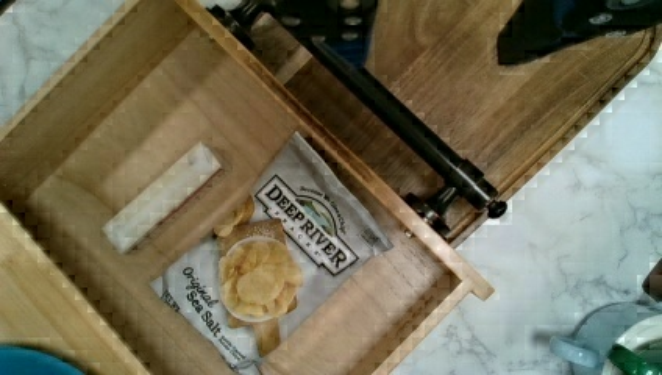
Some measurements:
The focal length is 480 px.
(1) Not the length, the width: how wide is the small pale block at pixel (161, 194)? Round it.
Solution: 3 cm
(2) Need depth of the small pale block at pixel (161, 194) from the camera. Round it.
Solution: 41 cm
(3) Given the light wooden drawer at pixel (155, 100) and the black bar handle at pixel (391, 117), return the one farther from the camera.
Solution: the light wooden drawer
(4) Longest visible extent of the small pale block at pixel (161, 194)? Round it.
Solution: 11 cm
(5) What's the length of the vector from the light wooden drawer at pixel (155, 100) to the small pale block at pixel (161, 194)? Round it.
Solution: 10 cm
